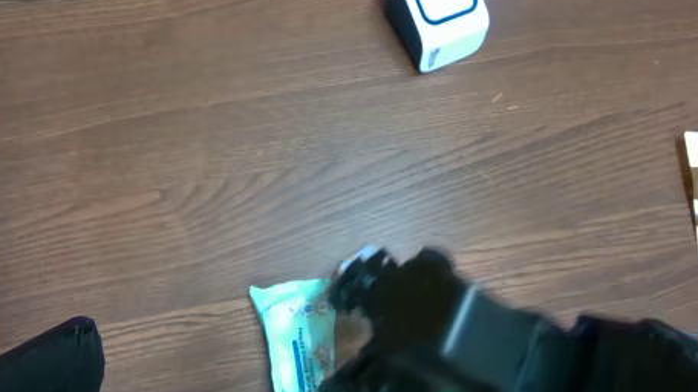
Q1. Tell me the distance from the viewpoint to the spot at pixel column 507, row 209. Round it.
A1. The distance between the lens and the spot at pixel column 507, row 209 is 55 centimeters.

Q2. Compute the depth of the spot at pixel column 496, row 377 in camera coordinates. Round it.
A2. Along the camera's viewing axis, the spot at pixel column 496, row 377 is 24 centimeters out.

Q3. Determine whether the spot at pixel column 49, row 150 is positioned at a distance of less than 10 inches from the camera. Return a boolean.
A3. False

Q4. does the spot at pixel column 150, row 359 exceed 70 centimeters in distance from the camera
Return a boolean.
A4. False

